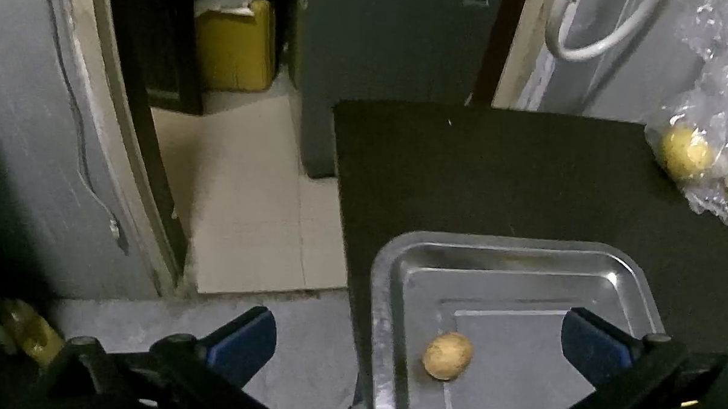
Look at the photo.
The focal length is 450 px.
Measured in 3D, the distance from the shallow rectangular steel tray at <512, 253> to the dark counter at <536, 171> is 11.4 centimeters.
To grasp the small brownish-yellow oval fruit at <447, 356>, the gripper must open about 3.0 centimeters.
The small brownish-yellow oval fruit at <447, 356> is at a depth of 23.6 centimeters.
